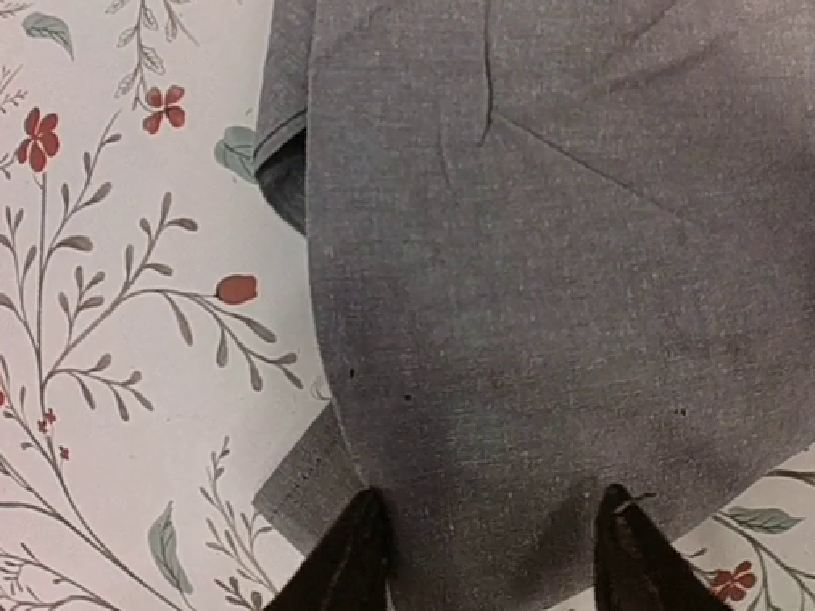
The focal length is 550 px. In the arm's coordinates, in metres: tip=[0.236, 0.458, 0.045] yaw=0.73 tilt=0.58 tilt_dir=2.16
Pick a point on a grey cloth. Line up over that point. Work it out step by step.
Grey cloth: at (609, 100)
Going straight down, the gripper lands at: (485, 499)
Offset right in the image ≈ 0.030 m
Offset up in the image ≈ 0.083 m
Image right, in the arm's axes = (cos(yaw), sin(yaw)) = (cos(0.73), sin(0.73)) = (0.745, 0.667)
Image up, in the arm's axes = (-sin(yaw), cos(yaw)) = (-0.667, 0.745)
Move = offset right · image right + offset up · image up = 0.030 · (0.745, 0.667) + 0.083 · (-0.667, 0.745) = (-0.033, 0.082) m
New position = tip + move = (0.236, 0.458) + (-0.033, 0.082) = (0.203, 0.540) m
Length of the move = √((-0.033)² + 0.082²) = 0.088 m
Lined up before moving (within 0.02 m)? 0.088 ≥ 0.02, so no
